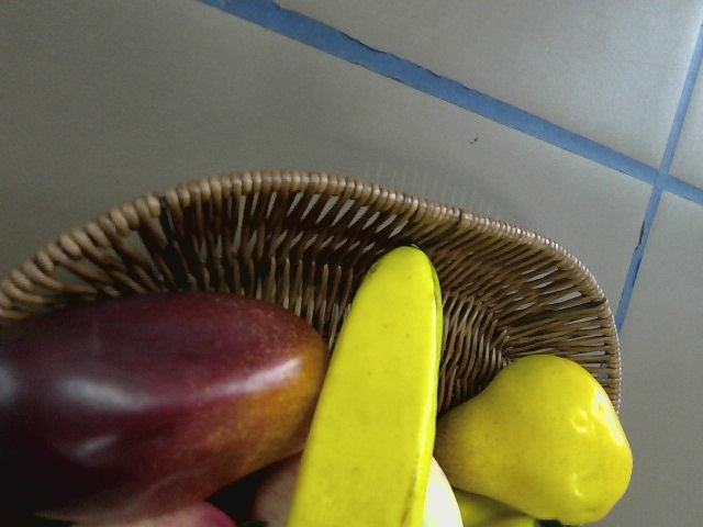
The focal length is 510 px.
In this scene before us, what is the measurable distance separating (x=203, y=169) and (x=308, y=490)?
118 millimetres

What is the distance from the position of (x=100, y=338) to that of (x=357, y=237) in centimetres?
10.0

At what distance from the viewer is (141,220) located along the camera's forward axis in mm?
143

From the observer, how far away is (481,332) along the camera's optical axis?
0.269 metres

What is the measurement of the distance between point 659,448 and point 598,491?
225mm

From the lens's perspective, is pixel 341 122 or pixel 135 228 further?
pixel 341 122

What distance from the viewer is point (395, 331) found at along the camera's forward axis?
6.26 inches

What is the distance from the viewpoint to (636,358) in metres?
0.355

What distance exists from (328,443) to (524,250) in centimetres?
12.9

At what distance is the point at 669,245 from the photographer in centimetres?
34.5

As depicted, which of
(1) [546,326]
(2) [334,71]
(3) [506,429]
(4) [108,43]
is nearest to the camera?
(4) [108,43]

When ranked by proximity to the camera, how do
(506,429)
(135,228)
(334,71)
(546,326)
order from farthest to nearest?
1. (546,326)
2. (506,429)
3. (334,71)
4. (135,228)

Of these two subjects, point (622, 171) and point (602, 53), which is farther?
point (622, 171)

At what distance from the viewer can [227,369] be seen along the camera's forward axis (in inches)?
5.53

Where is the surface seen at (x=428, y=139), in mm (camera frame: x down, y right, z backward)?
(-56, 35, -235)

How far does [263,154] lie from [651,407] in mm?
350

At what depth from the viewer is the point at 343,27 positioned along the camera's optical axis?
204 mm

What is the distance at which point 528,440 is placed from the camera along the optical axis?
8.86 inches

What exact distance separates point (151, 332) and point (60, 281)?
3.1cm

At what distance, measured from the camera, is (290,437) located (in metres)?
0.153

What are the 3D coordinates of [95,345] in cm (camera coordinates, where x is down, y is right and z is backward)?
(2.1, -6.5, -12.8)

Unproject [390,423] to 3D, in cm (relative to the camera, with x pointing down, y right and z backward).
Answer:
(4.5, 1.0, -14.1)
